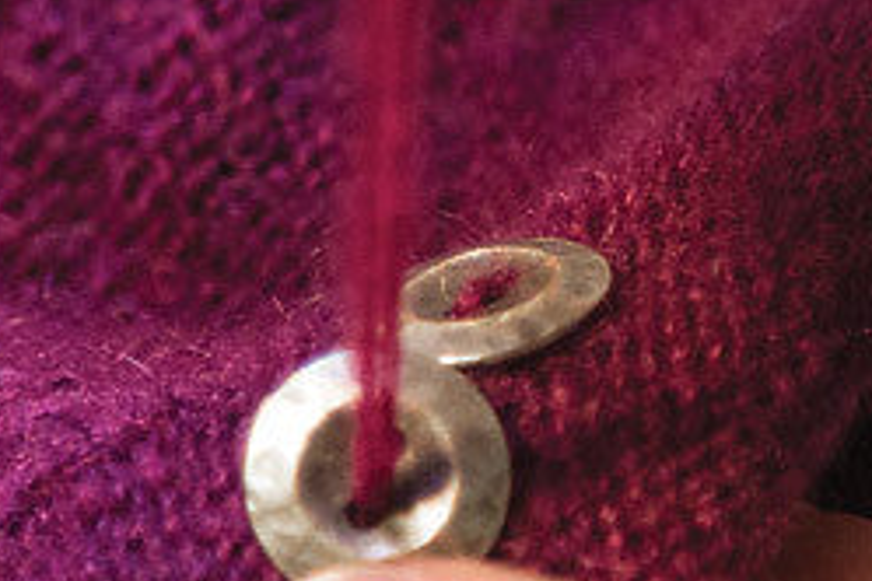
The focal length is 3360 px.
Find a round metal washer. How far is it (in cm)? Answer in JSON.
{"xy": [421, 481], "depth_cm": 21.1}
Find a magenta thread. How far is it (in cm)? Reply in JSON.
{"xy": [383, 124], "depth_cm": 19.0}
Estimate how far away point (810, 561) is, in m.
0.226
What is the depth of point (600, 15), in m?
0.265
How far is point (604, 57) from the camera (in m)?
0.261
